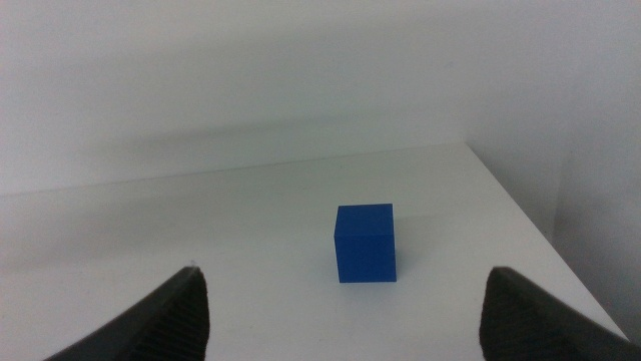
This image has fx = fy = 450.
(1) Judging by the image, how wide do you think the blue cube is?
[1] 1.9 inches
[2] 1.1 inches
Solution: [1] 1.9 inches
